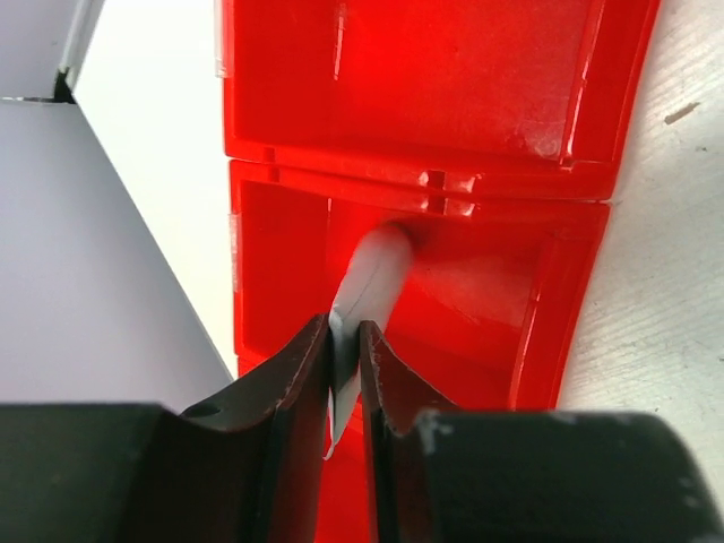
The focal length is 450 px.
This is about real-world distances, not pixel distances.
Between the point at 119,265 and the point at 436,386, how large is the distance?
385 millimetres

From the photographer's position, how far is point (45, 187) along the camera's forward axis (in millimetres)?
462

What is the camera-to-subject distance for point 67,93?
51.3cm

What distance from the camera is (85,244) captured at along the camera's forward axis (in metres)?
0.462

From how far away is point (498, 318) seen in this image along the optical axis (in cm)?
24.9

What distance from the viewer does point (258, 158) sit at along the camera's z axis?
0.217 metres

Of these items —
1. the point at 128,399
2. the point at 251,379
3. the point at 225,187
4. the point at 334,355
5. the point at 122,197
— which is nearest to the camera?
the point at 251,379

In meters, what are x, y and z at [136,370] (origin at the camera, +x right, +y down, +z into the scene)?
(-0.221, 0.093, 0.437)

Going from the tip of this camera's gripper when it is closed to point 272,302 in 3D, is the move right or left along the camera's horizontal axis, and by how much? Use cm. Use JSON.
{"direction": "left", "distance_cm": 4.8}

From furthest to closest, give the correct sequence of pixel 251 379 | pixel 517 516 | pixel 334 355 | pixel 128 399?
1. pixel 128 399
2. pixel 334 355
3. pixel 251 379
4. pixel 517 516

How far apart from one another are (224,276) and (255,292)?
0.142m

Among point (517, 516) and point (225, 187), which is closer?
point (517, 516)

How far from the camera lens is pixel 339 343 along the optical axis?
139mm

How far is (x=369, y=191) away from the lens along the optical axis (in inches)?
7.44

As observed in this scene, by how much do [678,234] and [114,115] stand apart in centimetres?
46.6

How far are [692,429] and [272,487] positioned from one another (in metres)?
0.232

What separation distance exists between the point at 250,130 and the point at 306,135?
0.131 ft

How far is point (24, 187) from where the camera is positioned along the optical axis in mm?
448

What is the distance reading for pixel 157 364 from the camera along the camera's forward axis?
1.476ft

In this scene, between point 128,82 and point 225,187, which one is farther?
point 128,82

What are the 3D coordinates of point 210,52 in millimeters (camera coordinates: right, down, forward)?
(-111, -167, 329)

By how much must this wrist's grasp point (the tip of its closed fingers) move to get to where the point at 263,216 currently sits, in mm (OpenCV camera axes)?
(-49, -51, 101)

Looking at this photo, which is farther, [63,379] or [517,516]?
[63,379]

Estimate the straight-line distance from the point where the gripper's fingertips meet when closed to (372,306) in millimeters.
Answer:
15

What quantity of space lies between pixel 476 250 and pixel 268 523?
0.203m

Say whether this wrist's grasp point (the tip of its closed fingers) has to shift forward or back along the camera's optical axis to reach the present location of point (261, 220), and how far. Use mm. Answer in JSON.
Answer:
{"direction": "forward", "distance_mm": 101}

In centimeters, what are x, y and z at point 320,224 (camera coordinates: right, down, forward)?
(-2.6, -3.4, 29.3)
